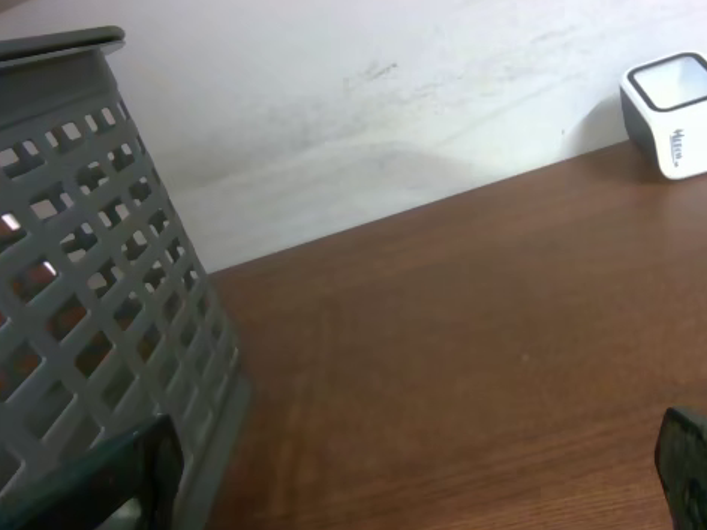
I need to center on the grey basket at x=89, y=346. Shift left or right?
It's left for the grey basket at x=89, y=346.
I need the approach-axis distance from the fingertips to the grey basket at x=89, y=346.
129 millimeters forward.
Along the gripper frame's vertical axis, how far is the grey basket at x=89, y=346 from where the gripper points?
It's 71 millimeters down in the gripper's frame.
